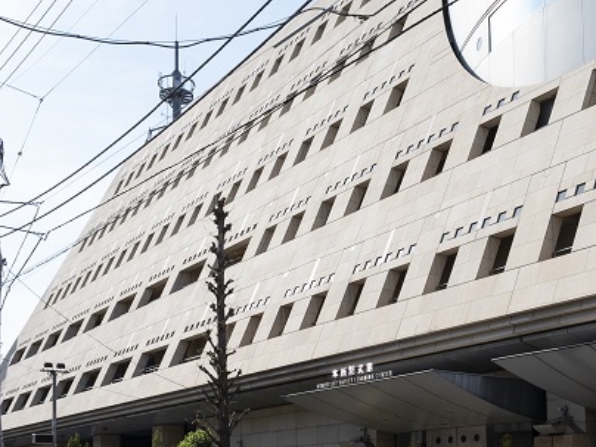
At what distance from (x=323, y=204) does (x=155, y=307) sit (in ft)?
48.2

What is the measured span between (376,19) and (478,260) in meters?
18.2

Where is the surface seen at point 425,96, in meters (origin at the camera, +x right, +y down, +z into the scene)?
(4.30, -4.27, 37.72)

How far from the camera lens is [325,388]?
107 ft

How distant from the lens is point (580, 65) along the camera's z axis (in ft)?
97.9

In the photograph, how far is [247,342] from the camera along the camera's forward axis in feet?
137

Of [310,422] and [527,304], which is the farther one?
[310,422]

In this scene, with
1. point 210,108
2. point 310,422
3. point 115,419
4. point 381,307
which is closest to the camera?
point 381,307

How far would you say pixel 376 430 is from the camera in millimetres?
35751

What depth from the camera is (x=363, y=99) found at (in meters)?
42.9

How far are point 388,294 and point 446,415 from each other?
4.37 m

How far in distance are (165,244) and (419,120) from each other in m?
22.1

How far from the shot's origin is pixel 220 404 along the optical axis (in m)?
36.4

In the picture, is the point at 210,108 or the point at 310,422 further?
the point at 210,108

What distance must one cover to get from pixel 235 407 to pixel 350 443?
8.72 meters

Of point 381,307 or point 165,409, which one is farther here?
point 165,409

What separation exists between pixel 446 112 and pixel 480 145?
117 inches

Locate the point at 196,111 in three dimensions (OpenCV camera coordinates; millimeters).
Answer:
(-5884, -6544, 66002)

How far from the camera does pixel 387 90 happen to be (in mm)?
41056

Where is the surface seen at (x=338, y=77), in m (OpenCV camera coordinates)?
(1.71, -6.14, 47.27)

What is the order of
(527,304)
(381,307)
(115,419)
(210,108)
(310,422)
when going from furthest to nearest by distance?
1. (210,108)
2. (115,419)
3. (310,422)
4. (381,307)
5. (527,304)

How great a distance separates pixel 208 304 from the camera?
46853 mm

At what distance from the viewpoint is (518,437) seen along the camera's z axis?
100 feet
